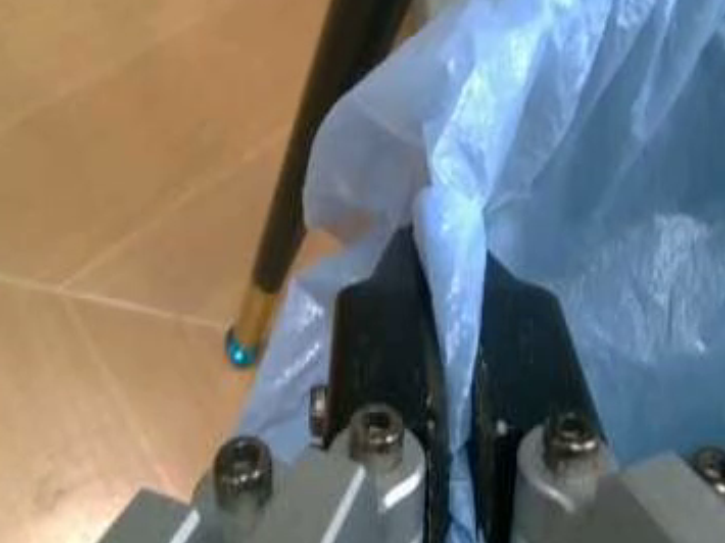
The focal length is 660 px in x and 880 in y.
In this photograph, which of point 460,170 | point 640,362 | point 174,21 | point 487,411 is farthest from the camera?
point 174,21

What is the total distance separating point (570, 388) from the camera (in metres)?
0.092

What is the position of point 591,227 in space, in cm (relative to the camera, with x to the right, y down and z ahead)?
(6.4, -0.9, 18.3)

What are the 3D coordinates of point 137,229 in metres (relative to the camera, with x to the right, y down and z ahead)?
(-0.211, -0.030, 0.633)

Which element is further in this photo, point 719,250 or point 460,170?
point 719,250

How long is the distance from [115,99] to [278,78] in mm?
171

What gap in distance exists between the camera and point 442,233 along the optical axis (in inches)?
4.04

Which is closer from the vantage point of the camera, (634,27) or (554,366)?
(554,366)

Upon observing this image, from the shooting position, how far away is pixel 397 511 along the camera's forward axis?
8.4cm

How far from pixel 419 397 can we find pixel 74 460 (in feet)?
1.729

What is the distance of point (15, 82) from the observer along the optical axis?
2.139 ft

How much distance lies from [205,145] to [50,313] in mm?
194

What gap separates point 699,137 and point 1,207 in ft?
1.968

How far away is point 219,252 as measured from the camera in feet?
2.123

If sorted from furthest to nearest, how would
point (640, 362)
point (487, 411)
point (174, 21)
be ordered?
point (174, 21) → point (640, 362) → point (487, 411)

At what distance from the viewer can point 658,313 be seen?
0.191m

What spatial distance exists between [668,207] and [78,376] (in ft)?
1.692

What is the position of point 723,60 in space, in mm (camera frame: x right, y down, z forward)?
(90, -39, 162)

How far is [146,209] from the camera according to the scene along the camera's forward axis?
0.643m

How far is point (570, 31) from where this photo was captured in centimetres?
13.6

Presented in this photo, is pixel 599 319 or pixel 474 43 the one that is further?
pixel 599 319

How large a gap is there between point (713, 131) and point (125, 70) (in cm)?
63.1

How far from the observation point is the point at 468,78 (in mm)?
118
